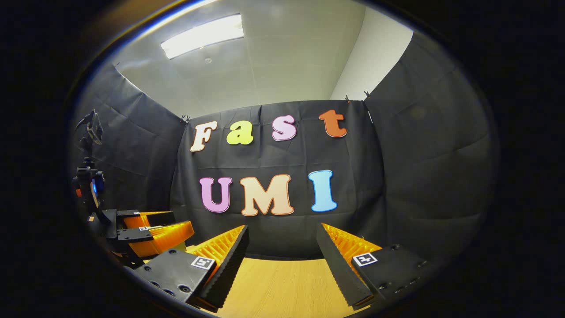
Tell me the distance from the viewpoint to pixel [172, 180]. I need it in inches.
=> Roughly 46.3 inches.
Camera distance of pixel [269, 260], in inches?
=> Depth: 29.9 inches.
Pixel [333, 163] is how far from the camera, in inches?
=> About 37.5 inches.
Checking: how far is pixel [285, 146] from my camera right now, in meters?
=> 1.064 meters, roughly.
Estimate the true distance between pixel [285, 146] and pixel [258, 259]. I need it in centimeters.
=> Best guess: 92.9 centimeters.
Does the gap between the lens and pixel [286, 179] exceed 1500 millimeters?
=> No.
